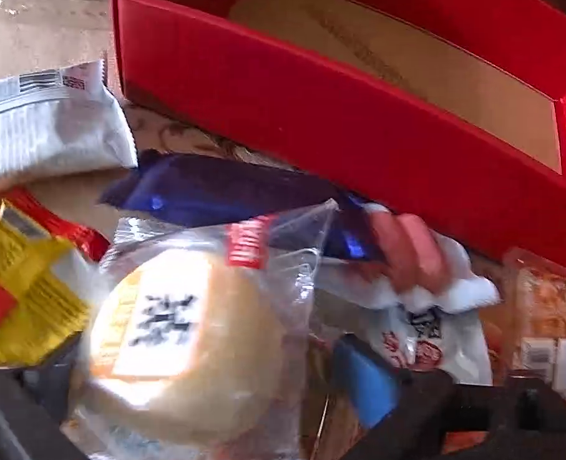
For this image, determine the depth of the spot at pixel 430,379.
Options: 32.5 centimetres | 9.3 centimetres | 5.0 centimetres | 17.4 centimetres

9.3 centimetres

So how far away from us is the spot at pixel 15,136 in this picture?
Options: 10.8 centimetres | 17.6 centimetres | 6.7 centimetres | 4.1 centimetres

17.6 centimetres

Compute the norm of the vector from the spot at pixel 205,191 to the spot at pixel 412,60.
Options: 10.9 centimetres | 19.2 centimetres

19.2 centimetres

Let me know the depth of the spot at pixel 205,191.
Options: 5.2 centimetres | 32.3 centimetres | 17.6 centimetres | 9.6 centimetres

17.6 centimetres

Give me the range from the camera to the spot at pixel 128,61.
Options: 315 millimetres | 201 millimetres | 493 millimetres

201 millimetres

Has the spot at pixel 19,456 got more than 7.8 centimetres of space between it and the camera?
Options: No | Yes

No

